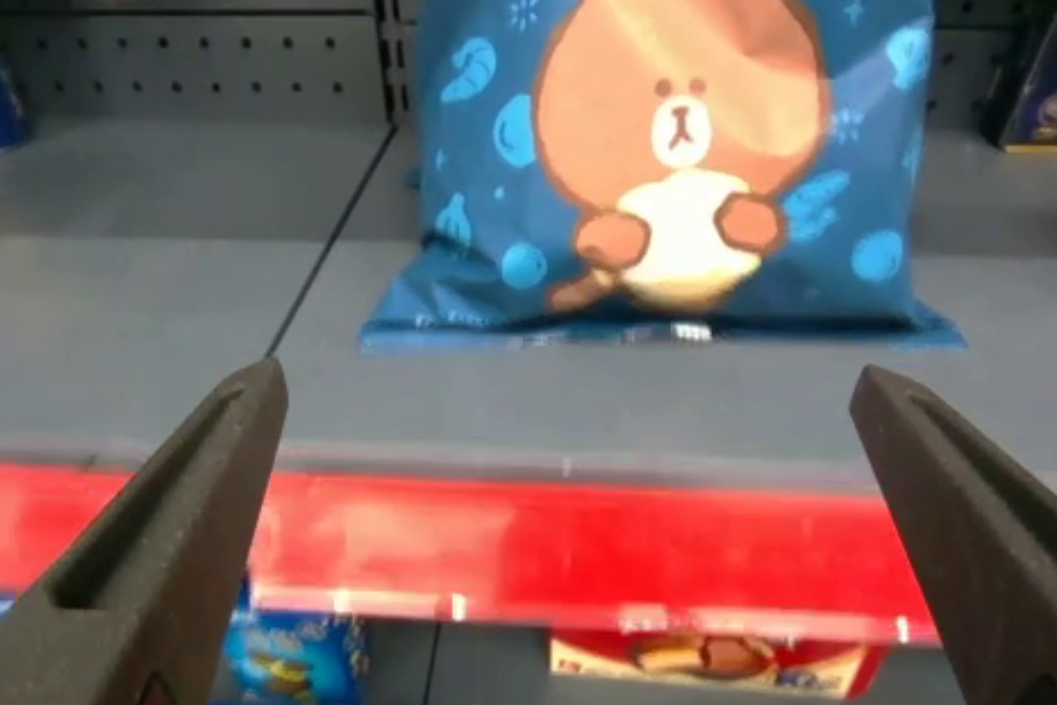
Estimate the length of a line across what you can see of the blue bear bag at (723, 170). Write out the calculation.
Physical size ≈ 15.4 cm
Edge pixels: (422, 173), (918, 169)
Size in the image = √((918 − 422)² + (173 − 169)²) = 496 px
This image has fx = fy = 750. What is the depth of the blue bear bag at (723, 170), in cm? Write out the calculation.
Distance from the camera = focal length × physical size ÷ size in the image = 750 × 15.4 ÷ 496 = 23.3 cm
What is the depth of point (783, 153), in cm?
21.2
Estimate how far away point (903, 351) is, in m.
0.251
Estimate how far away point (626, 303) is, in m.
0.246
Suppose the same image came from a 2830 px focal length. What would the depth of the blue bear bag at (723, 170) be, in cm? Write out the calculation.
Distance from the camera = focal length × physical size ÷ size in the image = 2830 × 15.4 ÷ 496 = 87.9 cm
